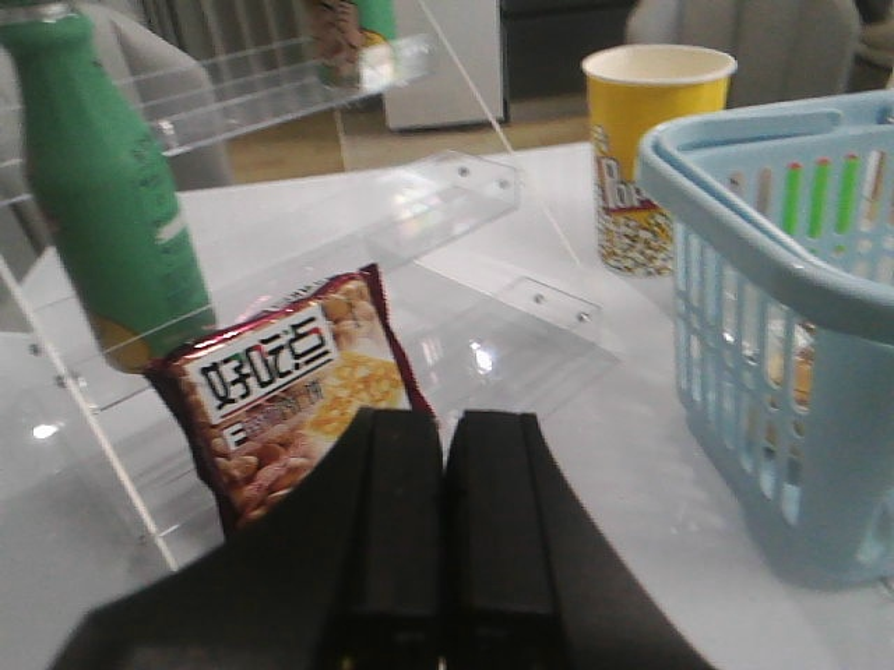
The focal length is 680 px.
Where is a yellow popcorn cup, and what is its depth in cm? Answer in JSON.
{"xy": [640, 84], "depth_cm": 53.0}
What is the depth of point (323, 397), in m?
0.389
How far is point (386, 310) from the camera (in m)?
0.417
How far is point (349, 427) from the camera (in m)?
0.107
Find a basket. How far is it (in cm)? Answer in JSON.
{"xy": [777, 191], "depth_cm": 43.2}
